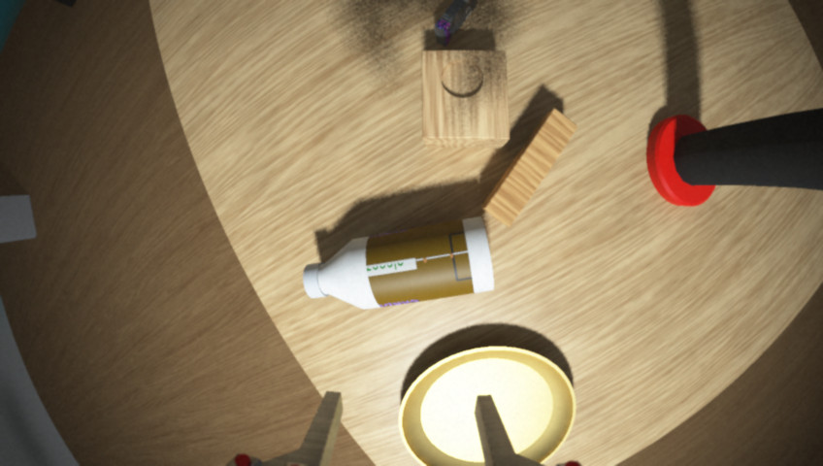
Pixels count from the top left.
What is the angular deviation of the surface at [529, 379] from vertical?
90°

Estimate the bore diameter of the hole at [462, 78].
3.2 centimetres

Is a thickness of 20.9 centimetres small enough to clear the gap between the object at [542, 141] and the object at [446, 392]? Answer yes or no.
no

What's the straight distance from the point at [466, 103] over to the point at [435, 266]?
12.2 centimetres

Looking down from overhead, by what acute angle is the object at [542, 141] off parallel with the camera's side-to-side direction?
55°

